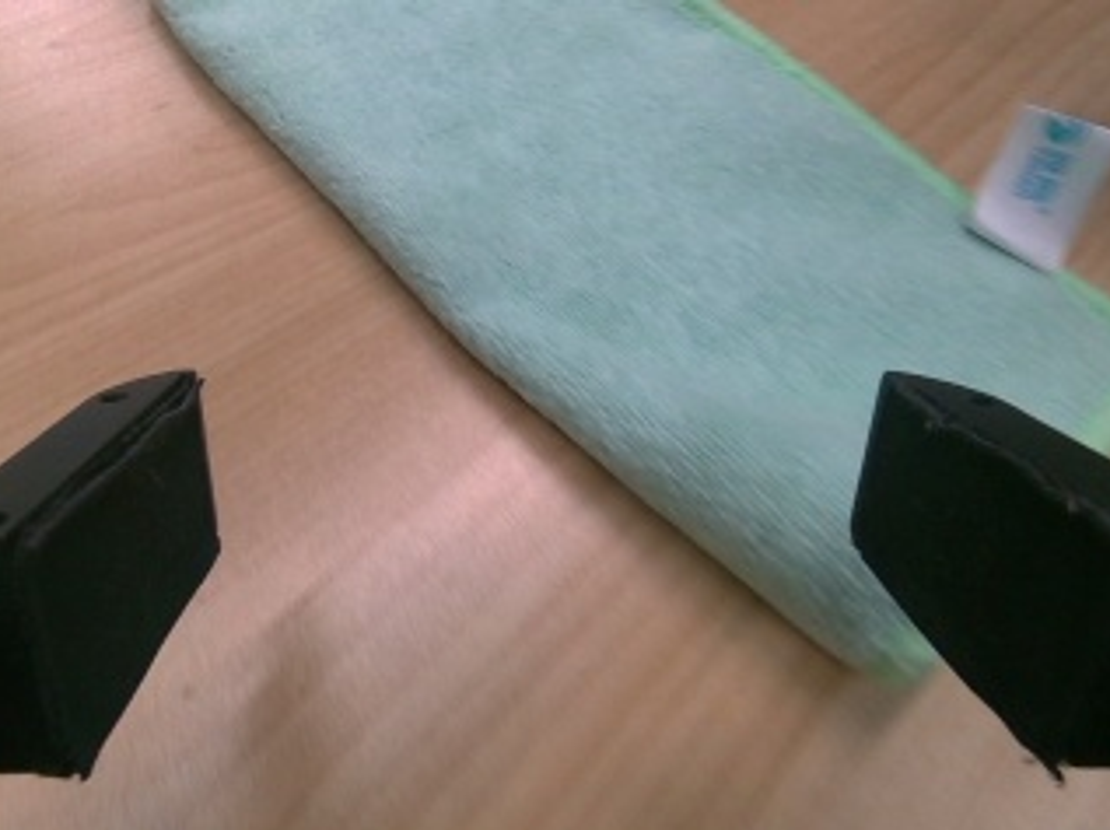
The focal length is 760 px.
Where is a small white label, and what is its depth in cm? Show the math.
Pixel: (1062, 148)
Opposite edges: (998, 156), (1087, 203)
Apparent size = sqrt((1087 - 998)^2 + (203 - 156)^2) = 101 px
Physical size: about 2.1 cm
Distance = focal length * physical size / apparent size = 760 * 2.1 / 101 = 15.8 cm
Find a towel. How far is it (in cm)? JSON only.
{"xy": [684, 246], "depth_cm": 17.0}
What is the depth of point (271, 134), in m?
0.185
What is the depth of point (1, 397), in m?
0.149
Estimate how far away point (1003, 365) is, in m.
0.160
